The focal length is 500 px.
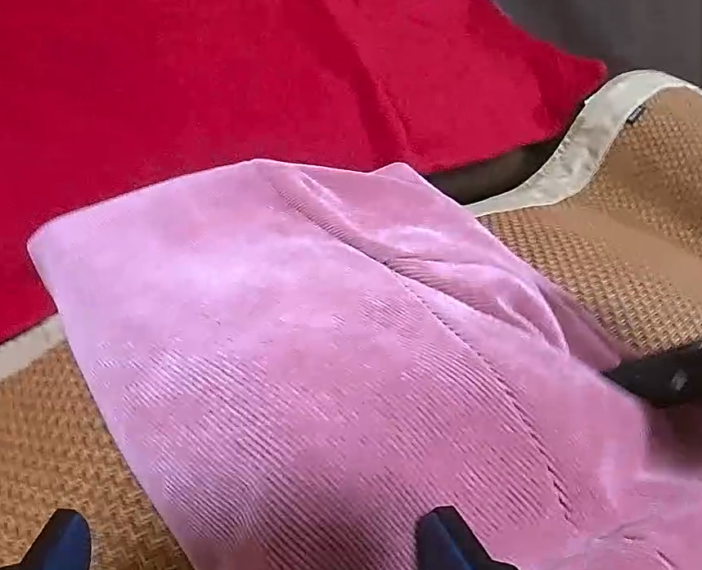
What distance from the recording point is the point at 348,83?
16.30 inches

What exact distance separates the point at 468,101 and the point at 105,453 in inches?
17.93

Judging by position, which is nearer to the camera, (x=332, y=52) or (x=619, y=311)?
(x=619, y=311)

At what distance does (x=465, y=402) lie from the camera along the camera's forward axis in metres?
0.136

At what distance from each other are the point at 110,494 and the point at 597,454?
0.199 m

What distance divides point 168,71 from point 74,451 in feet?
0.977

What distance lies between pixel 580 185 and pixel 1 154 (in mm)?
554

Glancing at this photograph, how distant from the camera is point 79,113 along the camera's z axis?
331 mm

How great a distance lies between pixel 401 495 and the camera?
11.3 centimetres

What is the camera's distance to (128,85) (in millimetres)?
347

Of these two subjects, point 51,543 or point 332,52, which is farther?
point 332,52

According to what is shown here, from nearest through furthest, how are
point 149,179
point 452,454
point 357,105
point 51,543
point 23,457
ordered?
1. point 51,543
2. point 452,454
3. point 23,457
4. point 149,179
5. point 357,105

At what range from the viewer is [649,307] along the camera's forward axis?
11.41 inches

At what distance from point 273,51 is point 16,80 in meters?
0.213

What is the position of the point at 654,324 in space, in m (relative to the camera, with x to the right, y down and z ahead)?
(0.193, 0.015, 0.275)

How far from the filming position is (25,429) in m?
0.232

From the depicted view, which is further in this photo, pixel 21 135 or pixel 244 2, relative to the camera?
pixel 244 2

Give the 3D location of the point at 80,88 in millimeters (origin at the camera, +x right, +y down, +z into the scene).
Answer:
(-201, -166, 333)

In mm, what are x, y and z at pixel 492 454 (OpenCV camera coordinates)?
(39, 44, 126)

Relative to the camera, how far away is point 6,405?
25.1 cm

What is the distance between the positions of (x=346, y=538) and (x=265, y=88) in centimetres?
36.5

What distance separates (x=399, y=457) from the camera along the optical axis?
0.121 meters

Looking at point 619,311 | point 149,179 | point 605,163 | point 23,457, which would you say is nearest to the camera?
point 23,457
